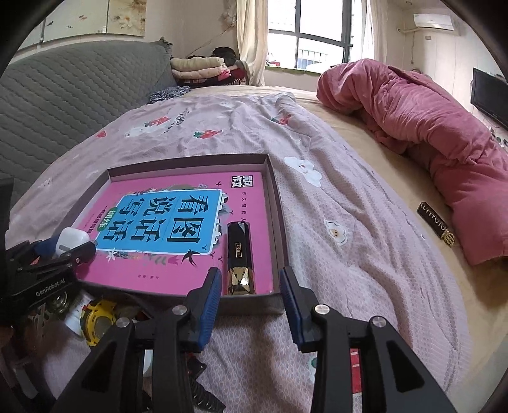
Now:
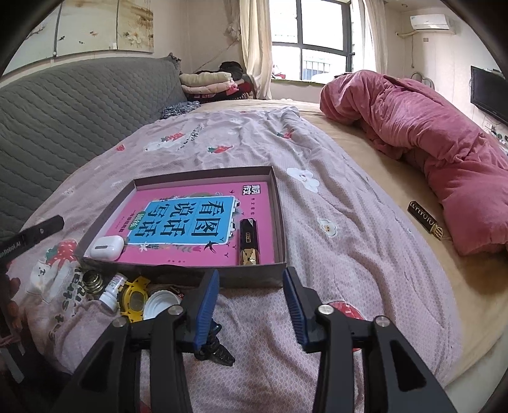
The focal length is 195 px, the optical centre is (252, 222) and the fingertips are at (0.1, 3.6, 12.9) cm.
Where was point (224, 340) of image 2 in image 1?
[210, 383]
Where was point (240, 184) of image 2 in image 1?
[229, 174]
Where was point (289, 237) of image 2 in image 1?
[292, 248]
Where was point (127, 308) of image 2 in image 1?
[92, 337]
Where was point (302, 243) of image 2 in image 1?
[308, 257]
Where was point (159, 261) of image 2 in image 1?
[128, 276]
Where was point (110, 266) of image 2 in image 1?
[72, 282]
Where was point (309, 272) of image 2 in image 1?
[317, 295]
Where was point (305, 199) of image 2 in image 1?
[308, 195]
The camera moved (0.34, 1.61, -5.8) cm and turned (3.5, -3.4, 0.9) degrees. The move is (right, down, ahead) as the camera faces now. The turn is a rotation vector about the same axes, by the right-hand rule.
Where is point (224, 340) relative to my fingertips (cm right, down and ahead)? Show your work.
Same point in image 1: (210, 383)
Lens distortion: too large to triangulate
Depth ≈ 15.9 cm
Right of the camera ≈ -2.7 cm
Down from the camera ≈ 11.2 cm
From the fingertips = (right, down, depth) − fingertips = (-2.7, 11.2, 15.9) − (0.1, 3.6, 12.9) = (-2.8, 7.6, 3.0) cm
Between the fingers? no
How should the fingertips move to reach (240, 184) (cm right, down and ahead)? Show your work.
Same point in image 1: (229, 174)
Lens distortion: small
Without the rotation = (229, 174) rotated by (-3.5, 3.4, -0.9) degrees = (240, 187)
Parallax in y = 187 − 184 = 3 px, too small to triangulate
Depth ≈ 35.9 cm
Right of the camera ≈ -2.2 cm
Down from the camera ≈ -7.2 cm
From the fingertips = (right, down, depth) − fingertips = (-2.2, -7.2, 35.9) − (0.1, 3.6, 12.9) = (-2.3, -10.8, 23.0) cm
Between the fingers? no
